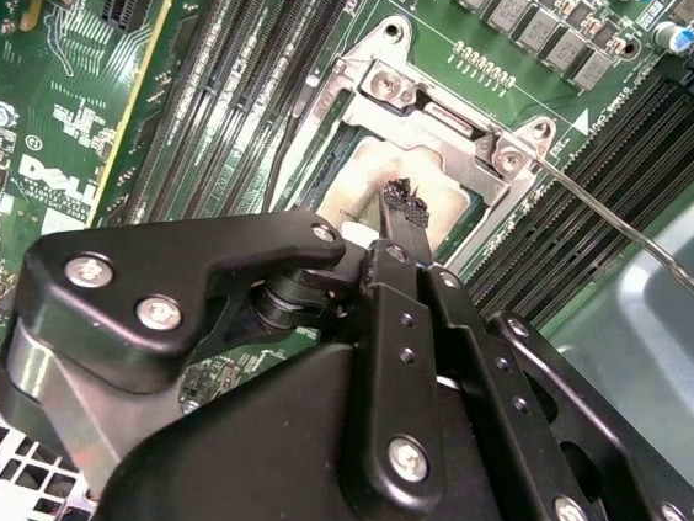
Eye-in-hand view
Euclidean distance the spot at pixel (641, 228) to the spot at pixel (201, 327) (cm)	16
depth at the spot at pixel (689, 217) (cm)	17
closer: the spot at pixel (641, 228) or the spot at pixel (686, 69)	spot at pixel (686, 69)
